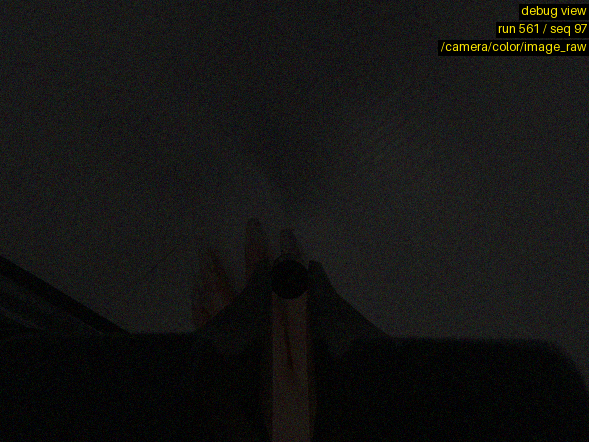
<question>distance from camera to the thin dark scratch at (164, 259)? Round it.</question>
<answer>The thin dark scratch at (164, 259) sits about 20 cm away.</answer>
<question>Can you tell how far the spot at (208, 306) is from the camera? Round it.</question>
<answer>20 cm or so.</answer>
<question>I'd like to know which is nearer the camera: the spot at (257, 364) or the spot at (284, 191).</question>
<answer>The spot at (257, 364) is nearer.</answer>
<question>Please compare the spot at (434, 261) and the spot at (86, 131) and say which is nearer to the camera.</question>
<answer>The nearer one is the spot at (86, 131).</answer>
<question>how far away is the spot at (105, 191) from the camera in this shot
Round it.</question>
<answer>Depth: 18 cm.</answer>
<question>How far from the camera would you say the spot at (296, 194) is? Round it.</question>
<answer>Roughly 17 cm.</answer>
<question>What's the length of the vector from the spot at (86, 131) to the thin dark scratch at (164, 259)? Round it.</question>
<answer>About 7 cm, straight-line.</answer>
